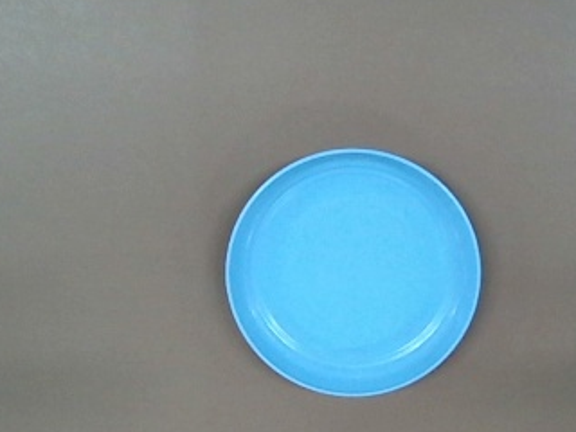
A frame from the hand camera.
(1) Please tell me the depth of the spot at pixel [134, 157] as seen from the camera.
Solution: Close to 57.1 cm.
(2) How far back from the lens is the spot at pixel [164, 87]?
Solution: Approximately 56.0 cm.
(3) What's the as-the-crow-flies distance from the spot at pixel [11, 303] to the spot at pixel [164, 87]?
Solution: It comes to 22.5 cm.
